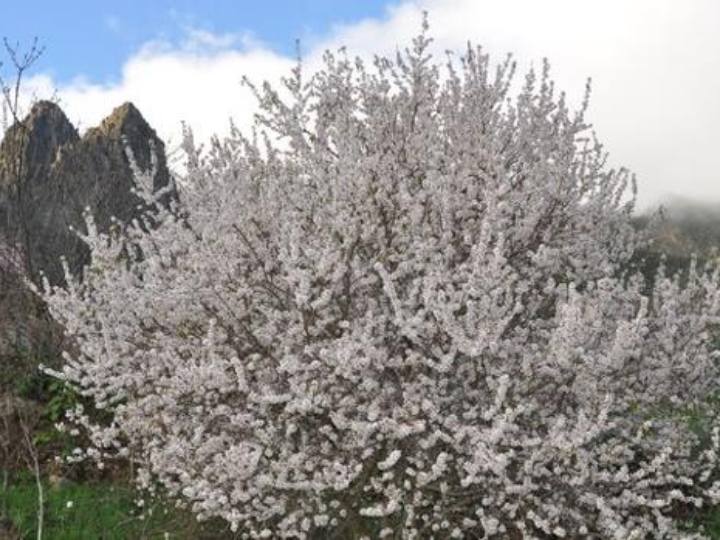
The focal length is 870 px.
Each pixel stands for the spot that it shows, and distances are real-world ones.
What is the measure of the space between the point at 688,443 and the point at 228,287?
3083mm

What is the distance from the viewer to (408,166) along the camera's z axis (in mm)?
6149

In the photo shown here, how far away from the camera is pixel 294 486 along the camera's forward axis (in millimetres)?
4940

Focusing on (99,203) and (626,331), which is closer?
(626,331)

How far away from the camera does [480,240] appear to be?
4.59 metres

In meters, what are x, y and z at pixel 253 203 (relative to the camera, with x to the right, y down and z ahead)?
(-0.74, -0.46, 6.00)

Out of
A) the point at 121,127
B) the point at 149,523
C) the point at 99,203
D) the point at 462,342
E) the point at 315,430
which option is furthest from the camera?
the point at 121,127

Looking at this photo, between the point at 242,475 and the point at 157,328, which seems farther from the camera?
the point at 157,328

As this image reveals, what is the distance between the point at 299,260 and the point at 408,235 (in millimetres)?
894

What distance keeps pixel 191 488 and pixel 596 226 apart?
3624 mm

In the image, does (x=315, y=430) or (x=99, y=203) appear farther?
(x=99, y=203)

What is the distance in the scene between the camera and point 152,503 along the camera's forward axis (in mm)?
7400

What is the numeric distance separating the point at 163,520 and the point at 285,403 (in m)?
2.34

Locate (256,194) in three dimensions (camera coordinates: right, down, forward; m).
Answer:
(-0.78, -0.57, 6.51)

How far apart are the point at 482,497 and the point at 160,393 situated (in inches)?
86.4

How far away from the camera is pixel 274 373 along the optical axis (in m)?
5.34

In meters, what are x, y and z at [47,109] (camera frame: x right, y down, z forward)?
(-6.75, -3.48, 18.56)

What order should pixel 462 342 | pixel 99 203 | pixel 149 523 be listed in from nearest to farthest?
pixel 462 342
pixel 149 523
pixel 99 203

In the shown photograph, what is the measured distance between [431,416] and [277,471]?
1.07 meters

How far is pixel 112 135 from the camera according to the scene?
20151mm

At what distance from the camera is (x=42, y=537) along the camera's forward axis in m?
6.56

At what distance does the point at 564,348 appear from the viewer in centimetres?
458

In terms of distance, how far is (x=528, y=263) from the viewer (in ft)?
20.4
